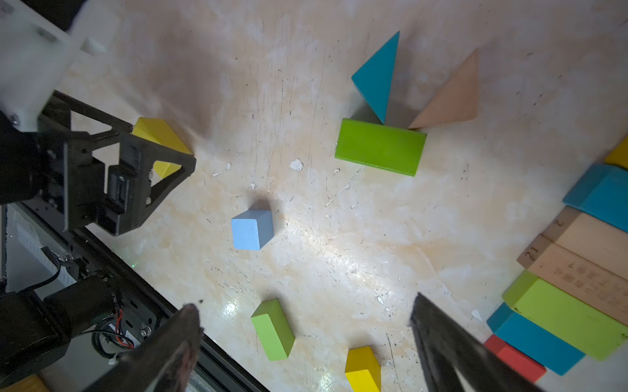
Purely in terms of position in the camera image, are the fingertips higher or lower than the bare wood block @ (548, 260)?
lower

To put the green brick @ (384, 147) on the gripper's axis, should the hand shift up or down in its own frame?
up

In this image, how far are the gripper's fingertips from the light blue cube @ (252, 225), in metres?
approx. 0.13 m

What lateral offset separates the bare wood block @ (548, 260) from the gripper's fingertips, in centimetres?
17 cm to the right

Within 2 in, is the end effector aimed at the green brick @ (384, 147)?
no

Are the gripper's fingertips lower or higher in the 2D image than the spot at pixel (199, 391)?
higher

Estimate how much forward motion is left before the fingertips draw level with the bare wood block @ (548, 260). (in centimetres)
approx. 6 cm

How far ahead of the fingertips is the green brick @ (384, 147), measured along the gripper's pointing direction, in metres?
approx. 0.10 m

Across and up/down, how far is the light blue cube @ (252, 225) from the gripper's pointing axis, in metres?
0.05 m to the left, 0.04 m down

